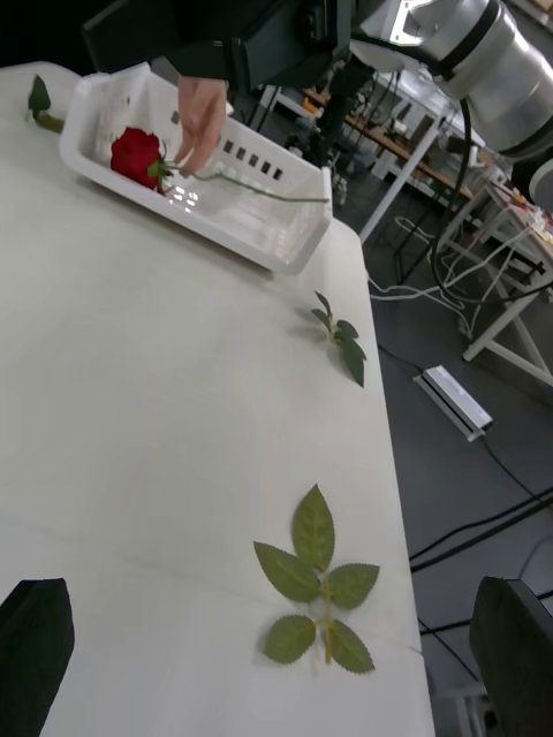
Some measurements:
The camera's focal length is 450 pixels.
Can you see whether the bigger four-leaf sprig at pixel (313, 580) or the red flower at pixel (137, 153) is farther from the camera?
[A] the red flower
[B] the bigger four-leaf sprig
[A] the red flower
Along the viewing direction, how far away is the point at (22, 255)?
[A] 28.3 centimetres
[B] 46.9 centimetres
[B] 46.9 centimetres
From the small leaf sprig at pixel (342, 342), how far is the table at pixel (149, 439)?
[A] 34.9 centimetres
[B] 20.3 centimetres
[A] 34.9 centimetres
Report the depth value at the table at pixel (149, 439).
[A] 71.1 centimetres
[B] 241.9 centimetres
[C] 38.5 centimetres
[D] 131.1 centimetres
[C] 38.5 centimetres
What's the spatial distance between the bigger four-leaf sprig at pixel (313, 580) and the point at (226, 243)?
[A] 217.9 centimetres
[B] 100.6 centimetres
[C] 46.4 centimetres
[C] 46.4 centimetres
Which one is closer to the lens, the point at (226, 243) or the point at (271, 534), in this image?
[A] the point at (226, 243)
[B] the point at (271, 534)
[B] the point at (271, 534)
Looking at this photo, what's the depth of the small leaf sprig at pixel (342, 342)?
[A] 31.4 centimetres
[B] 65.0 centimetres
[B] 65.0 centimetres
